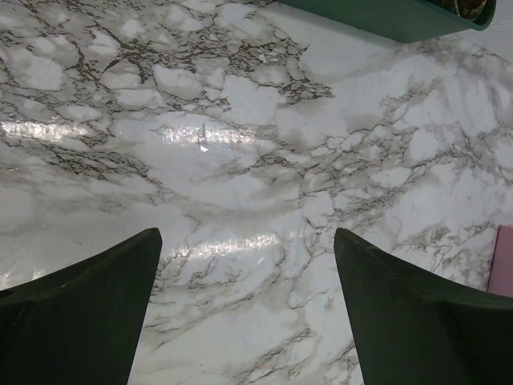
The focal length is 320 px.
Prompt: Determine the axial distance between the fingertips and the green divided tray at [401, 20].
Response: 9.6 in more.

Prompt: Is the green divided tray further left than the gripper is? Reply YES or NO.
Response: NO.

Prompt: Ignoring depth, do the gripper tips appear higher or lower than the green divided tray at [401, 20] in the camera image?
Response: The gripper tips are lower in the camera image.

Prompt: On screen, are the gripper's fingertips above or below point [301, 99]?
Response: The gripper's fingertips appear below point [301, 99] in the frame.

